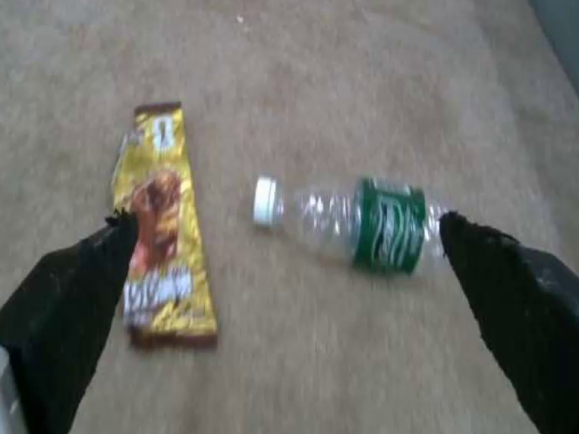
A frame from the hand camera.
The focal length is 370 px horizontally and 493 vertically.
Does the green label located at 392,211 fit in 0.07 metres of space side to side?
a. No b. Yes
b

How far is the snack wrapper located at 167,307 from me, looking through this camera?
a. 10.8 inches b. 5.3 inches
a

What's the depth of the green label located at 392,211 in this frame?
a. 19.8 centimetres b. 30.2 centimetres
b

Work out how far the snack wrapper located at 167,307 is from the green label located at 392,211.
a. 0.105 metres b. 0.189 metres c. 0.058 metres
b

